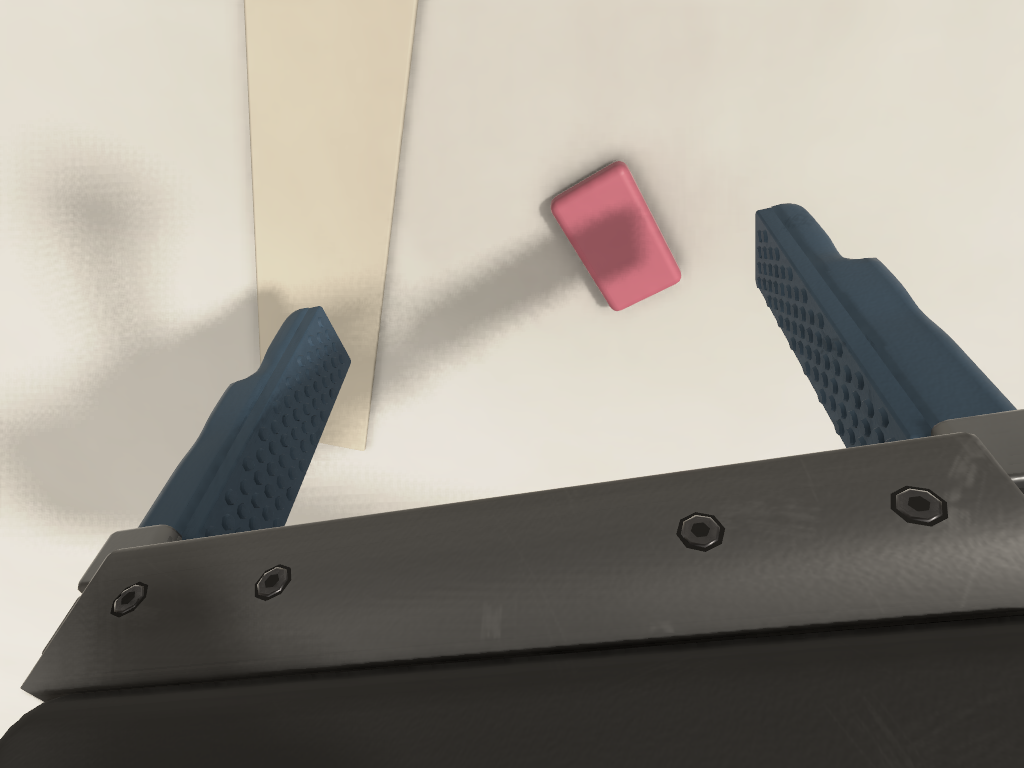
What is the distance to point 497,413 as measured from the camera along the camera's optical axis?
245 mm

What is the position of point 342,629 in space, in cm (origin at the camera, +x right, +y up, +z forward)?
(-1.8, -2.7, 6.3)

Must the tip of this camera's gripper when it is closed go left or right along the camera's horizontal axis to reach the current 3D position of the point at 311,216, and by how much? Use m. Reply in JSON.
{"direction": "left", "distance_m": 0.070}

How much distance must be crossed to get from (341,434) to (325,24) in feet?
0.51

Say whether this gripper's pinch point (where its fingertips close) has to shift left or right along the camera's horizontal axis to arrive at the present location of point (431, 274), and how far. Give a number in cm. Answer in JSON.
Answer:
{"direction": "left", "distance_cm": 3.3}

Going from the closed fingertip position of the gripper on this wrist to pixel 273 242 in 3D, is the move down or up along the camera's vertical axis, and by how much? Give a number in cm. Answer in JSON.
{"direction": "up", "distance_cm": 2.3}

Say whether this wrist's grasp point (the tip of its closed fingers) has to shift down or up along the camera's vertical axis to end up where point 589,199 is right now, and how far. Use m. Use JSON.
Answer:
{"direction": "up", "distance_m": 0.032}

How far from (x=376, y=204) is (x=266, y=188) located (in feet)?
0.11

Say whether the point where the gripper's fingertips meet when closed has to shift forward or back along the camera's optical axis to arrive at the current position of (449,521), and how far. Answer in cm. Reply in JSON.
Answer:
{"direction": "back", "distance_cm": 8.2}

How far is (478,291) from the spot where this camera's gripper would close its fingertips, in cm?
5.8

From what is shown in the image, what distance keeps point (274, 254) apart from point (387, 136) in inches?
2.30

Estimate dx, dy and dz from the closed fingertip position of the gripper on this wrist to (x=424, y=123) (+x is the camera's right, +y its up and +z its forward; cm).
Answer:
(-3.1, 5.3, 1.9)

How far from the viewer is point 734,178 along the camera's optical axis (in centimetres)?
17.8

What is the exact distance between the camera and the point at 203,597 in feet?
0.24

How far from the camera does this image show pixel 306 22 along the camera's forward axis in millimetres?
153

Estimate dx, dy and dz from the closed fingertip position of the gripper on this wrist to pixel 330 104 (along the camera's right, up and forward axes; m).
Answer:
(-0.057, 0.056, 0.014)

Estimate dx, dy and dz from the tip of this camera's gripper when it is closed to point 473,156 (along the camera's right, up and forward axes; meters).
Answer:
(-0.017, 0.045, 0.024)

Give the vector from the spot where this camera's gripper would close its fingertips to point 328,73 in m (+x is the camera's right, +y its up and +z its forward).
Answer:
(-0.056, 0.062, 0.008)

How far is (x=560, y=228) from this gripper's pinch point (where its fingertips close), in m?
0.05

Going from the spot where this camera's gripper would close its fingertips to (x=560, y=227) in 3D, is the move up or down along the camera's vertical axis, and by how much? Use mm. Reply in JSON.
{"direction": "up", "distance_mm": 27}
